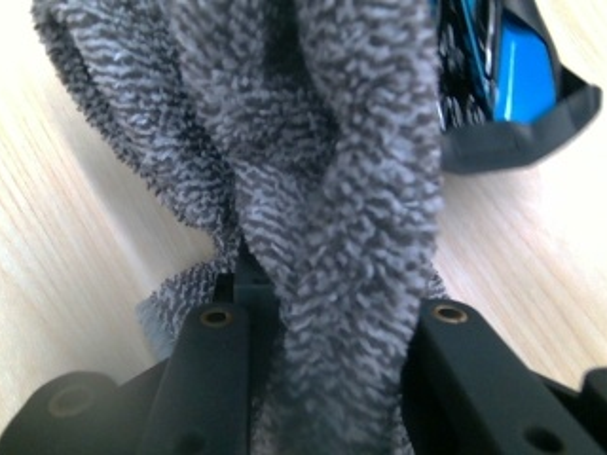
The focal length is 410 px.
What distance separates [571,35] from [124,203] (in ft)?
0.562

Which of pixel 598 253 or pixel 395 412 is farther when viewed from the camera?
pixel 598 253

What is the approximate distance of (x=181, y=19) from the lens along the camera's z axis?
0.073 m

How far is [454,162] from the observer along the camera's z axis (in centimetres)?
10.7

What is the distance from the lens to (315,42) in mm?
66

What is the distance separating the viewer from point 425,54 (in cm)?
6.2

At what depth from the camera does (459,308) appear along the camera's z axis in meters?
0.078

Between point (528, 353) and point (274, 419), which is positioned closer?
point (274, 419)

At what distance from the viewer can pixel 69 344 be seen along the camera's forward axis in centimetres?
11.1

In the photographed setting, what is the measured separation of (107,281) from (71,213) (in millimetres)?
23

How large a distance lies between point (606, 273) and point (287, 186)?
0.419 feet

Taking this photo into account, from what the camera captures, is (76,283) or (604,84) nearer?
(76,283)

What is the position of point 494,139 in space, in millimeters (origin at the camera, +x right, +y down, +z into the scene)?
(49, -23, 109)

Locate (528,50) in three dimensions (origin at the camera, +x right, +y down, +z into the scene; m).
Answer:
(0.057, -0.045, 0.108)

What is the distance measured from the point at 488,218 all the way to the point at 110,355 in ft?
0.414

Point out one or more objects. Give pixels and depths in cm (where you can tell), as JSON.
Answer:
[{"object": "car", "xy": [513, 86], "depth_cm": 11.4}, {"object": "cloth", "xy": [315, 171]}]

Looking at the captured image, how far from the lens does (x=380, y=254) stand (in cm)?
6.7

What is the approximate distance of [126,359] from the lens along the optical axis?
0.369 feet
